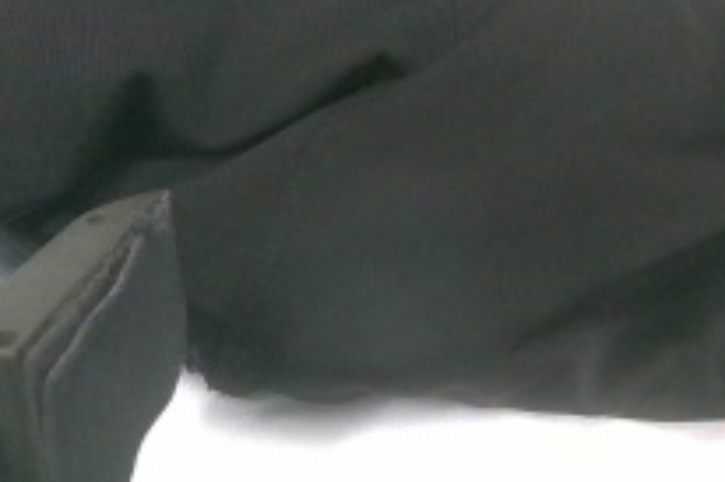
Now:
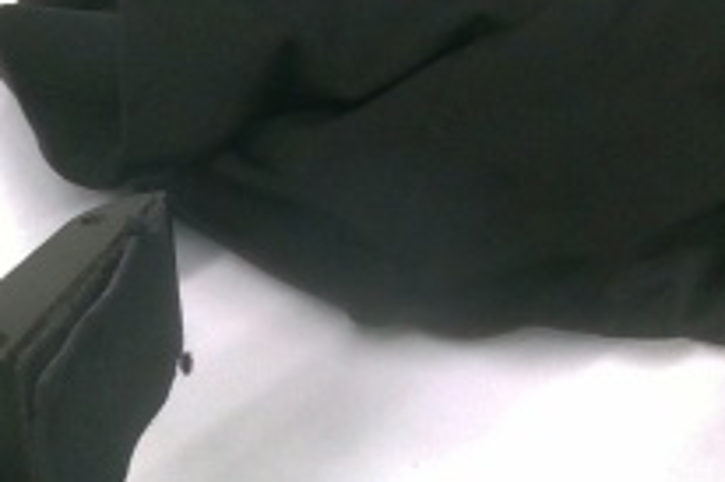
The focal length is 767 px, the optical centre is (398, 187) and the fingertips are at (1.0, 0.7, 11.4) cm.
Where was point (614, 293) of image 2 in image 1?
[526, 357]
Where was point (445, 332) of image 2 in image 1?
[320, 402]
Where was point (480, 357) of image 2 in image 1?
[377, 424]
